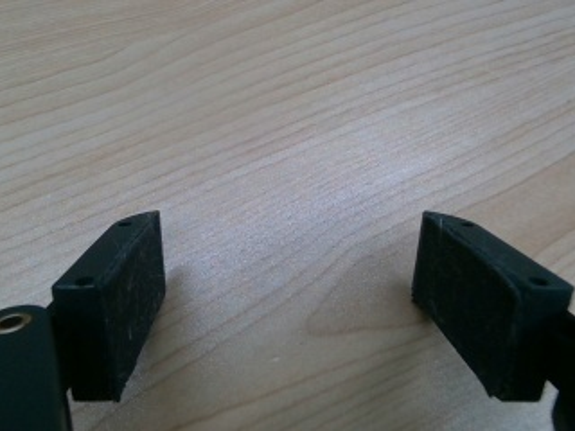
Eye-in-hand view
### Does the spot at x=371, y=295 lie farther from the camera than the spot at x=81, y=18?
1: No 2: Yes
1

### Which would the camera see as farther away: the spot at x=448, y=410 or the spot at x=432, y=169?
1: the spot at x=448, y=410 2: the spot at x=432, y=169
2

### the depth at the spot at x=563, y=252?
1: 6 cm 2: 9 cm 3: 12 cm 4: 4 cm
3

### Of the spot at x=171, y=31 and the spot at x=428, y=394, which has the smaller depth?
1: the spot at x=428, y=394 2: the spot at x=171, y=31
1

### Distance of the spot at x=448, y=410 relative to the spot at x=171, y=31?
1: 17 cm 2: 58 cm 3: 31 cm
1

